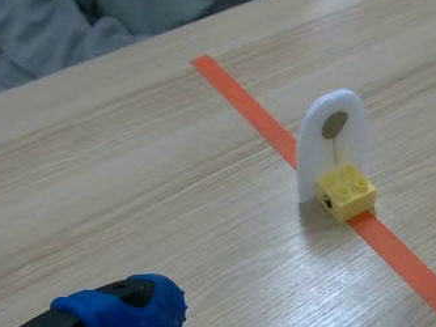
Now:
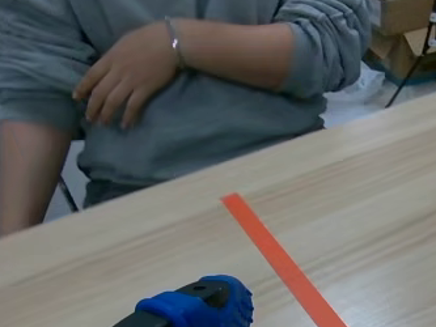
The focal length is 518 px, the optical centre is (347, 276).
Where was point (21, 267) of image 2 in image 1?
out of view
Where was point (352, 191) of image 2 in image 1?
[334, 49]
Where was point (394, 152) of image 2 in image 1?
[375, 7]
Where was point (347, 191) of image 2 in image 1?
[328, 49]
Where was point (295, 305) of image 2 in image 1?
[283, 164]
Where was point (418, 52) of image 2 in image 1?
out of view
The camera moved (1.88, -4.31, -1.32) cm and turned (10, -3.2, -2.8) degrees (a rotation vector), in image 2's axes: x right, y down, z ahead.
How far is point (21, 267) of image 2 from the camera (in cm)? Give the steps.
Match in image 1: out of view, so can't triangulate
Estimated depth ≈ 47.7 cm
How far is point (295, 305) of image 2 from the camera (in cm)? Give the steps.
Match in image 1: (283, 164)
Lens distortion: small
With the camera's turn undone = (283, 164) rotated by (-10, 3.2, 2.8) degrees = (317, 254)
Parallax in y = 254 - 305 = -51 px
Pixels from centre = 254 - 276 = -22 px
Depth = (focal length · move down - pixels from centre · move ahead) / parallax = (518 · (-4.31) - (-22) · (-1.32)) / (-51) = (-2232.58 - 29.04) / (-51) = -2261.62 / (-51) = 44.3 cm
